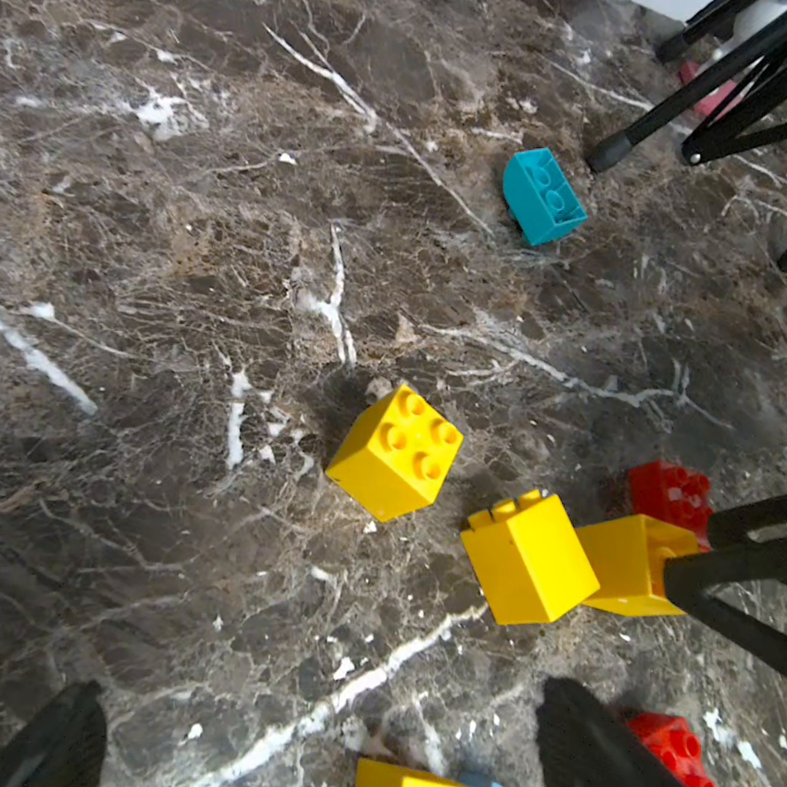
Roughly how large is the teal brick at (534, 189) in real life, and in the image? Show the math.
Actual size: about 5.3 cm
Edge pixels: (515, 155), (562, 238)
Size in the image = sqrt((562 - 515)^2 + (238 - 155)^2) = 95 px
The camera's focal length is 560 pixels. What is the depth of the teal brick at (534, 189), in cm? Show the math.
Distance from the camera = focal length * actual size / size in the image = 560 * 5.3 / 95 = 31.2 cm
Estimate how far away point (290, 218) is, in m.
0.270
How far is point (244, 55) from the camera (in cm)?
29.6
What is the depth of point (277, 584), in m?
0.208
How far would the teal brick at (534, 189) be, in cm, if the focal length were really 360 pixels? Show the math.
Distance from the camera = focal length * actual size / size in the image = 360 * 5.3 / 95 = 20.1 cm
